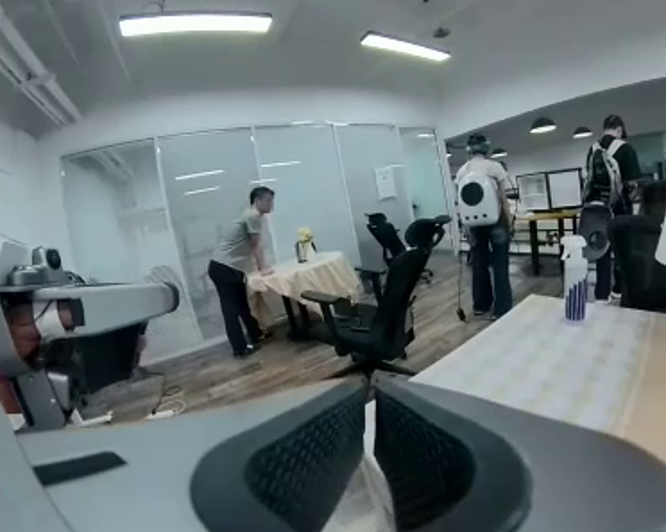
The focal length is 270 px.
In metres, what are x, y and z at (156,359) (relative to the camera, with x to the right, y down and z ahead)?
(-1.998, 1.051, 2.793)

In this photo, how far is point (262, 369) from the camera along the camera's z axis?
2320 mm

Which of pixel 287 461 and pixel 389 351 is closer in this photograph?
pixel 287 461

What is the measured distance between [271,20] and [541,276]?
378.3 cm

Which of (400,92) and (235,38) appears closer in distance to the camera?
(235,38)

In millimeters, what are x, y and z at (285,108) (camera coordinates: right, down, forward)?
(-647, -1982, 3142)

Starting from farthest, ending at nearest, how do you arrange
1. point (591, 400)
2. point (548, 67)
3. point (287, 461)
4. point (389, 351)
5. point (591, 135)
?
point (591, 135)
point (548, 67)
point (389, 351)
point (591, 400)
point (287, 461)

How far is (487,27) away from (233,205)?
4327mm

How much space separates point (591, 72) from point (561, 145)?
1.814 meters

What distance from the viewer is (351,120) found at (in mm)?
3543

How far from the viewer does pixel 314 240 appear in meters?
3.490

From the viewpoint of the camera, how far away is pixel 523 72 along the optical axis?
2592 mm

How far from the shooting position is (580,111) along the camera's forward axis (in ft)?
9.444

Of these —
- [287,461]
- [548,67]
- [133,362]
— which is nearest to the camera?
[287,461]

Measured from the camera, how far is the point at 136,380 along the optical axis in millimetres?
2401

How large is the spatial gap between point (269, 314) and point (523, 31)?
4.901 meters

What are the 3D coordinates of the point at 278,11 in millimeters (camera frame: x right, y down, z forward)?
(-725, -2851, 2364)

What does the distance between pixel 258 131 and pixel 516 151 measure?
177.92 inches

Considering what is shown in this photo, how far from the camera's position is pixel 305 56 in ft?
10.163

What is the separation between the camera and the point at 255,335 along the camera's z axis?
2861 millimetres

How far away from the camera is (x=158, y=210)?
8.903ft

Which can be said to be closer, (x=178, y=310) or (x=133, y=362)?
(x=133, y=362)

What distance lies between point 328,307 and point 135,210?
2516 mm
